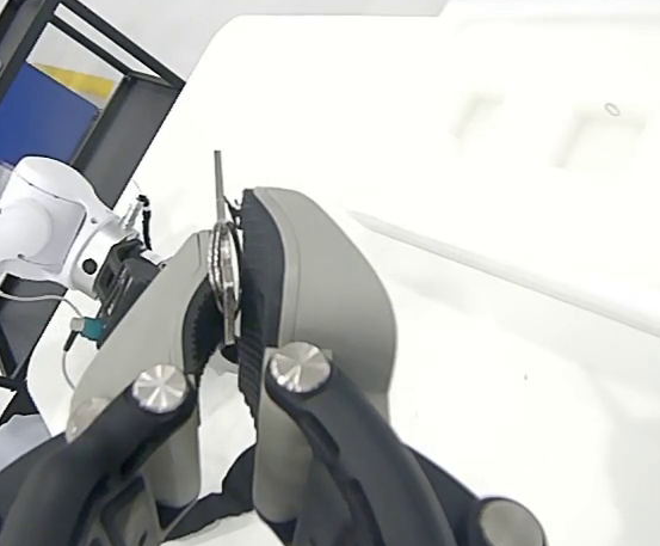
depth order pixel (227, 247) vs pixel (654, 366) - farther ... pixel (654, 366)
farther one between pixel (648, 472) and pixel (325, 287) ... pixel (648, 472)
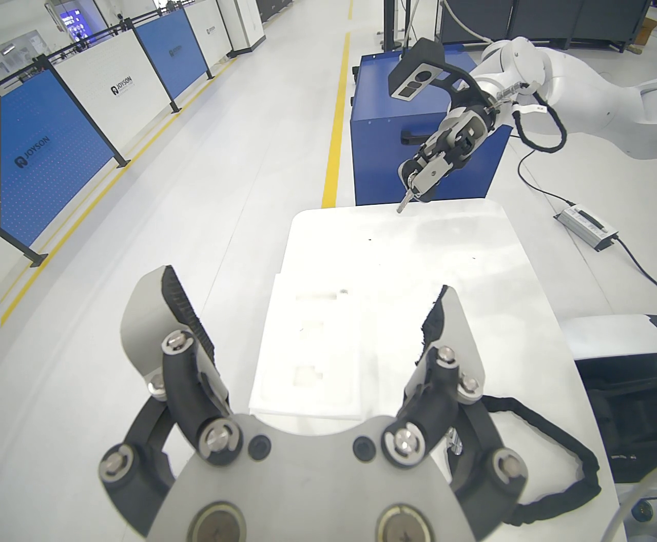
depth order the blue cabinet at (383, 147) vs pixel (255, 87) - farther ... pixel (255, 87)
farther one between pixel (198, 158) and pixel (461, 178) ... pixel (198, 158)
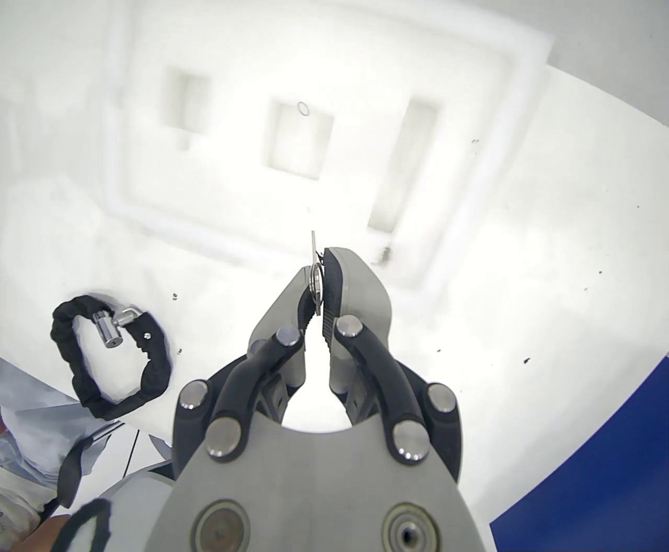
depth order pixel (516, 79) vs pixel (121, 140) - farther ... pixel (121, 140)
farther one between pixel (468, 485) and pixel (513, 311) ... pixel (468, 485)
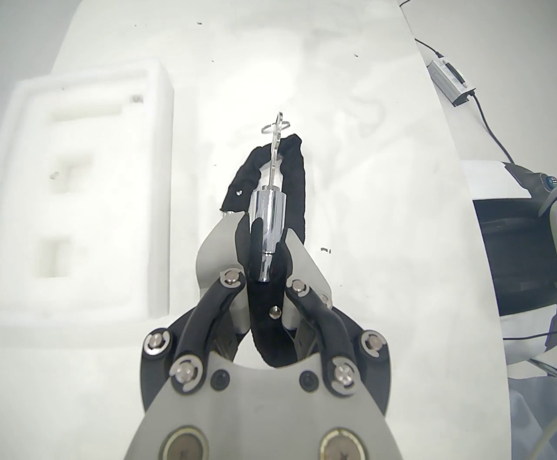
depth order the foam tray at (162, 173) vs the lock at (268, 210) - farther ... the foam tray
